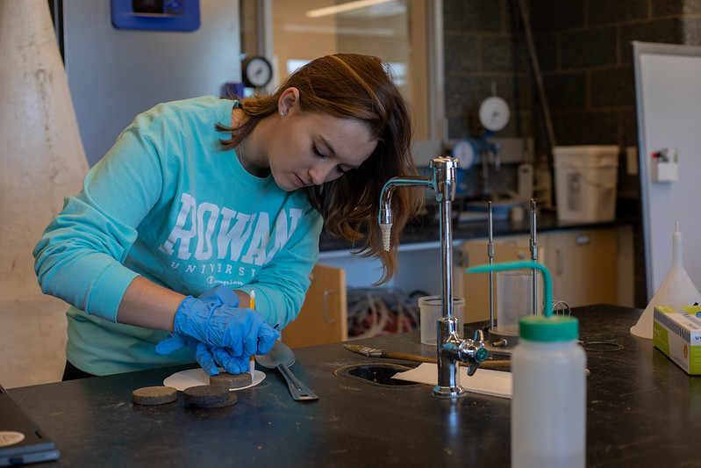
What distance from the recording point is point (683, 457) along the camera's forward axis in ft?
3.29

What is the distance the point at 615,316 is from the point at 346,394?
877 millimetres

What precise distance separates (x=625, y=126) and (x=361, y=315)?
170 centimetres

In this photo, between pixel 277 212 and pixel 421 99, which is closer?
pixel 277 212

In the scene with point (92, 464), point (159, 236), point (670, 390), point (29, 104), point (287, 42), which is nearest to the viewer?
point (92, 464)

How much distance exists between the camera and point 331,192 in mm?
1671

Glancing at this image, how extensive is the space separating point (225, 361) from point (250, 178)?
0.38 meters

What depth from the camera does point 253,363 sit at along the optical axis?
4.50 ft

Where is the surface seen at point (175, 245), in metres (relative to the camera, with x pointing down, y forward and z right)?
(0.02, 1.52, -0.33)

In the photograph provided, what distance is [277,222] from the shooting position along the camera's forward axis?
1635 millimetres

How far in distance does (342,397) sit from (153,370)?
390mm

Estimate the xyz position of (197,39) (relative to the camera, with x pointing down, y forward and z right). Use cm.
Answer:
(-69, 285, -54)

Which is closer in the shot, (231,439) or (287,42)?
(231,439)

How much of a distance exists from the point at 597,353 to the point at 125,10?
6.41 ft

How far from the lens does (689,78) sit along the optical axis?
363 cm

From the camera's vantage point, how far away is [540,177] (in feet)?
14.5

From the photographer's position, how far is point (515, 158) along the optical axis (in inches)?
172

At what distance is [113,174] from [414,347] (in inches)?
26.6

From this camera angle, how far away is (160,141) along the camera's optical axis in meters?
1.45

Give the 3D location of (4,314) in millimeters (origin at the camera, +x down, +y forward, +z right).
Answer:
(231, 2293, -990)

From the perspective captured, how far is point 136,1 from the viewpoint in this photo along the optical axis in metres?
2.70

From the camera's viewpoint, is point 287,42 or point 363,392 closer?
point 363,392

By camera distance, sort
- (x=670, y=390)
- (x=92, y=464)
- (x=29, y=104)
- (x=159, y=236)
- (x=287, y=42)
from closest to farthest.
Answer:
(x=92, y=464) < (x=670, y=390) < (x=159, y=236) < (x=29, y=104) < (x=287, y=42)
